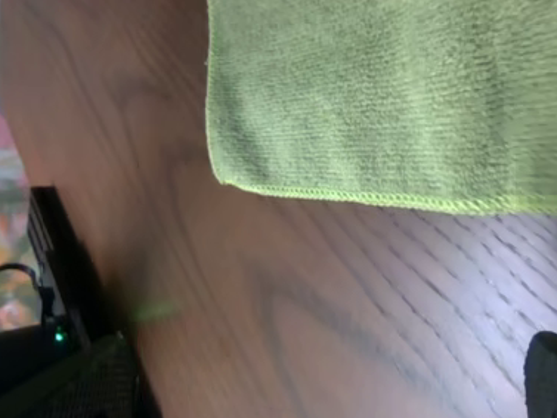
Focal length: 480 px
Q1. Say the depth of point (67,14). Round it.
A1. 44 cm.

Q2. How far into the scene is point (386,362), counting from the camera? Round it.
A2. 16 cm.

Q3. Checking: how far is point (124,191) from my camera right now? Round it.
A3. 35 cm.

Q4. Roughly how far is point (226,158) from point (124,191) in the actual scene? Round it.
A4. 16 cm.

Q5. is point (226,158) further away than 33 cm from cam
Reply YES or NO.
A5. NO.

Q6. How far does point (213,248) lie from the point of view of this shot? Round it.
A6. 26 cm.

